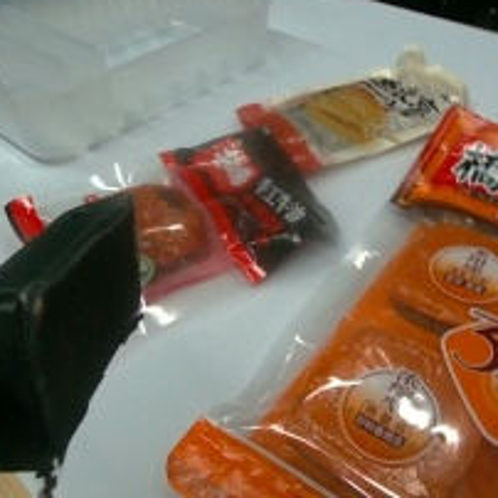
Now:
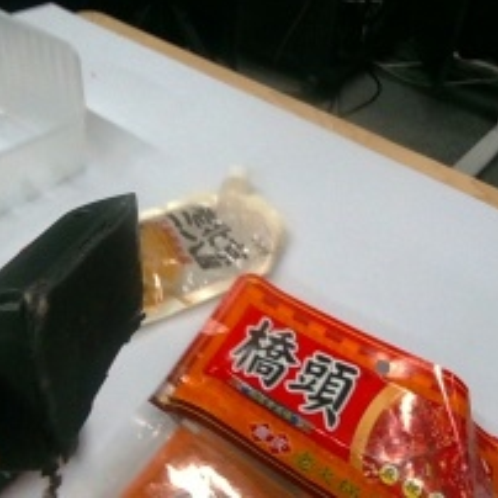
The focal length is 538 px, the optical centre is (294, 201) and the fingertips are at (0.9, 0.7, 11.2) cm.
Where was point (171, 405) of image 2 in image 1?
[412, 203]
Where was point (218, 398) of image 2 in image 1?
[453, 197]
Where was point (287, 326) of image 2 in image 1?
out of view
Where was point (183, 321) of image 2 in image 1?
[395, 155]
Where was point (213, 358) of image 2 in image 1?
[437, 173]
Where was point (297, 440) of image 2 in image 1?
out of view
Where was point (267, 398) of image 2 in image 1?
[495, 199]
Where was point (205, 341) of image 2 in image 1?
[426, 161]
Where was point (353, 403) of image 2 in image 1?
out of view
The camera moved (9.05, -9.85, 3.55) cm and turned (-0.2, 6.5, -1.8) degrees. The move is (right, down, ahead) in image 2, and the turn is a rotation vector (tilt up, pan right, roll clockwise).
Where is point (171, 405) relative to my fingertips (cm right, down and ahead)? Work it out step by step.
Same point in image 1: (412, 203)
Lens distortion: small
Corrected for the turn = (412, 203) rotated by (0.2, -6.5, 1.8) degrees = (349, 204)
Parallax in y = 204 − 405 = -201 px
Pixels from centre = 204 − 201 = 3 px
Depth = (focal length × move down − pixels from centre × move ahead) / parallax = (538 × (-9.85) − 3 × 3.55) / (-201) = (-5299.3 − 10.65) / (-201) = -5309.95 / (-201) = 26.4 cm
Right of the camera = (x − centre x) × depth / focal length = (171 − 294) × 26.4 / 538 = -6.0 cm
Down from the camera = (y − centre y) × depth / focal length = (405 − 201) × 26.4 / 538 = 10.0 cm
Offset = (right, down, depth) − fingertips = (-6.0, 10.0, 26.4) − (0.9, 0.7, 11.2) = (-6.9, 9.3, 15.2) cm
Is that point where the fingertips would close? no
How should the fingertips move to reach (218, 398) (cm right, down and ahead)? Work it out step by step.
Same point in image 1: (453, 197)
Lens distortion: small
Corrected for the turn = (453, 197) rotated by (0.2, -6.5, 1.8) degrees = (389, 199)
Parallax in y = 199 − 398 = -199 px
Pixels from centre = 199 − 201 = -2 px
Depth = (focal length × move down − pixels from centre × move ahead) / parallax = (538 × (-9.85) − (-2) × 3.55) / (-199) = (-5299.3 − (-7.1)) / (-199) = -5292.2 / (-199) = 26.6 cm
Right of the camera = (x − centre x) × depth / focal length = (218 − 294) × 26.6 / 538 = -3.8 cm
Down from the camera = (y − centre y) × depth / focal length = (398 − 201) × 26.6 / 538 = 9.7 cm
Offset = (right, down, depth) − fingertips = (-3.8, 9.7, 26.6) − (0.9, 0.7, 11.2) = (-4.7, 9.0, 15.4) cm
Is that point where the fingertips would close? no
